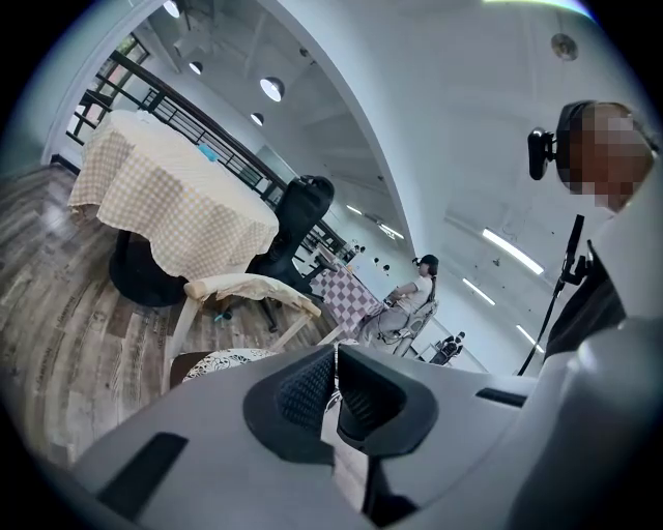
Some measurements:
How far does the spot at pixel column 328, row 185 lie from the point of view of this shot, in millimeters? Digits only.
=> 913
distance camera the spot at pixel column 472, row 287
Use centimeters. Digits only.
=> 371.0
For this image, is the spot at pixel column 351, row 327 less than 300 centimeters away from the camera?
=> yes
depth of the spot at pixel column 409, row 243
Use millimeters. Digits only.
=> 3589
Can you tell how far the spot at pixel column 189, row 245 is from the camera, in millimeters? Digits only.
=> 362
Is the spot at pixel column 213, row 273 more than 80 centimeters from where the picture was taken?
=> no
